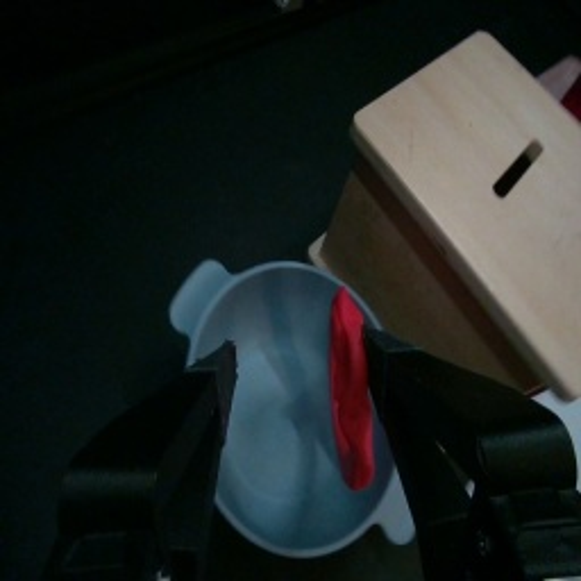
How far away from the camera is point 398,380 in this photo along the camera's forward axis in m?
0.111

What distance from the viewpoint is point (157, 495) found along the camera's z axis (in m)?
0.071

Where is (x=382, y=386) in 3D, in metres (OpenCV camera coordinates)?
(0.033, 0.026, 0.127)

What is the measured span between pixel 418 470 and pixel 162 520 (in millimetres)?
75

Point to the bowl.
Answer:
(273, 411)

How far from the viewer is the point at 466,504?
102 mm

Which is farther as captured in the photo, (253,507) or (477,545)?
(253,507)

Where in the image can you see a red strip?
(350,393)

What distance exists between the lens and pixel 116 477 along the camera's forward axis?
7.0 cm

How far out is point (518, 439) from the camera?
0.072 meters

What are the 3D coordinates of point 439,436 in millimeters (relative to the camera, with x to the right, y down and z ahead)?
(38, 27, 89)

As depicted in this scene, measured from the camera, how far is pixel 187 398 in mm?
97

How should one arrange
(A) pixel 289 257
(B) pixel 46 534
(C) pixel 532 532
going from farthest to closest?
(A) pixel 289 257
(B) pixel 46 534
(C) pixel 532 532

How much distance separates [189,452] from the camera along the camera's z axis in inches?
3.55

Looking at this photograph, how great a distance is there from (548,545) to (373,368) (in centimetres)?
7.2

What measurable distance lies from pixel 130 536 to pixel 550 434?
0.087 meters

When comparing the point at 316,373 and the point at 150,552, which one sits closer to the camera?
the point at 150,552

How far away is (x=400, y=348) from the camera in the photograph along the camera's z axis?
0.119m
